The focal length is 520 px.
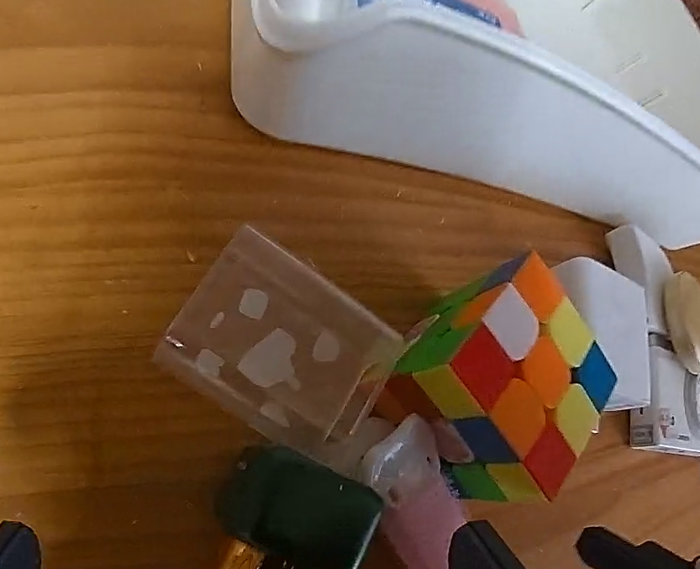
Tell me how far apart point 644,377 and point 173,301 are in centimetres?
19.4

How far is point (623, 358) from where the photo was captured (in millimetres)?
194

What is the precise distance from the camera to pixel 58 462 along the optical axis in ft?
0.404

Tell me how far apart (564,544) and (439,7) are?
20.4 cm

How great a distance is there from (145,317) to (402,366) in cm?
7.8

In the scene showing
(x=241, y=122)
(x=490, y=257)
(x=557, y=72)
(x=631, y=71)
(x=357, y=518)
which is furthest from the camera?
(x=631, y=71)

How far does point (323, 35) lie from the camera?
126 millimetres

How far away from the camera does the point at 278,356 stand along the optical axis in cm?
15.9

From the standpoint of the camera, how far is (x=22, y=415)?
0.123 m

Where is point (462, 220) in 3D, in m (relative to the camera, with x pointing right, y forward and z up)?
(0.048, 0.214, 0.028)

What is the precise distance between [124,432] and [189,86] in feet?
0.423

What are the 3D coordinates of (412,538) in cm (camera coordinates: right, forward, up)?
(2.1, 13.7, -7.2)

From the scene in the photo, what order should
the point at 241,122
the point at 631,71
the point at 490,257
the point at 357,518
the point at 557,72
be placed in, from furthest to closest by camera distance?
the point at 631,71
the point at 490,257
the point at 241,122
the point at 557,72
the point at 357,518

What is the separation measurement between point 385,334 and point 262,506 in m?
0.063

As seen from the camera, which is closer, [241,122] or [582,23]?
[241,122]

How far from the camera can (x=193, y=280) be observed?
158 millimetres

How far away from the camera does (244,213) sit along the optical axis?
0.566ft

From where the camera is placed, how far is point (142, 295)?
0.149m

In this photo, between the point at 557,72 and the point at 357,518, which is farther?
the point at 557,72

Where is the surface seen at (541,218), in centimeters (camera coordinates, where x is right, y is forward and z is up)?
(9.3, 23.8, 3.4)

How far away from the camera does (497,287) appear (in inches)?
5.78

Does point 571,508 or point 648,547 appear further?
point 571,508

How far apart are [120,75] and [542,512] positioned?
0.239 m
